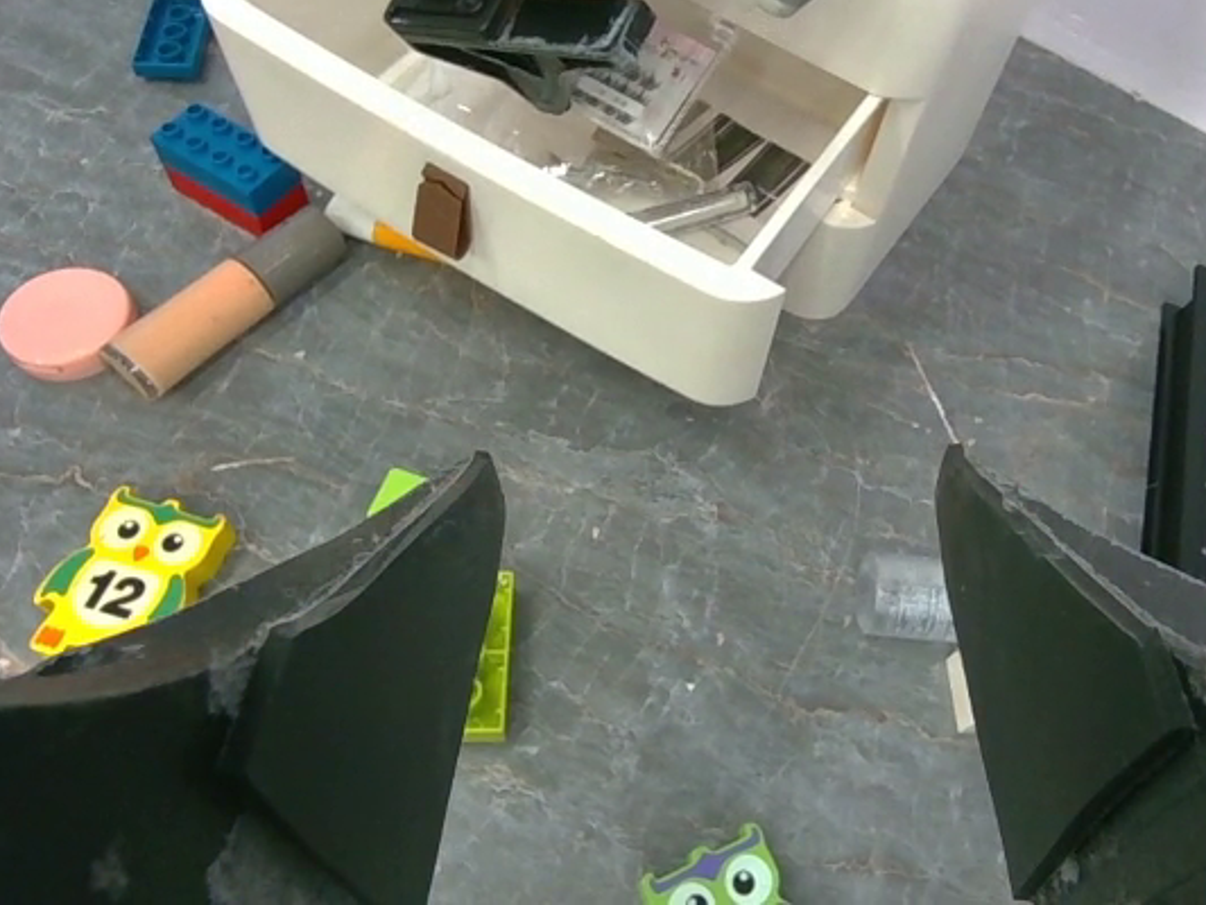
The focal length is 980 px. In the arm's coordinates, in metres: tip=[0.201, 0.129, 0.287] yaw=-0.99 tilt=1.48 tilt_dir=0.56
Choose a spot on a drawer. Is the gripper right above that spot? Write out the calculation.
Drawer: pixel (369, 114)
Spot straight below the gripper: (625, 806)
Error right in the picture ≈ -0.115 m
Error up in the picture ≈ 0.214 m
Picture right, in the arm's axes = (cos(yaw), sin(yaw)) = (cos(-0.99), sin(-0.99)) = (0.549, -0.836)
Picture up, in the arm's axes = (-sin(yaw), cos(yaw)) = (0.836, 0.549)
Move = error right × picture right + error up × picture up = -0.115 × (0.549, -0.836) + 0.214 × (0.836, 0.549) = (0.116, 0.214) m
New position = tip + move = (0.201, 0.129) + (0.116, 0.214) = (0.317, 0.343) m
Length of the move = √(0.116² + 0.214²) = 0.243 m
Lined up (within 0.02 m)? 0.243 ≥ 0.02, so no
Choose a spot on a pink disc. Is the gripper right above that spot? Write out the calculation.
Pink disc: pixel (71, 306)
Spot straight below the gripper: (625, 806)
Error right in the picture ≈ -0.267 m
Error up in the picture ≈ 0.202 m
Picture right, in the arm's axes = (cos(yaw), sin(yaw)) = (cos(-0.99), sin(-0.99)) = (0.549, -0.836)
Picture up, in the arm's axes = (-sin(yaw), cos(yaw)) = (0.836, 0.549)
Move = error right × picture right + error up × picture up = -0.267 × (0.549, -0.836) + 0.202 × (0.836, 0.549) = (0.022, 0.334) m
New position = tip + move = (0.201, 0.129) + (0.022, 0.334) = (0.223, 0.463) m
Length of the move = √(0.022² + 0.334²) = 0.335 m
Lined up (within 0.02 m)? 0.335 ≥ 0.02, so no
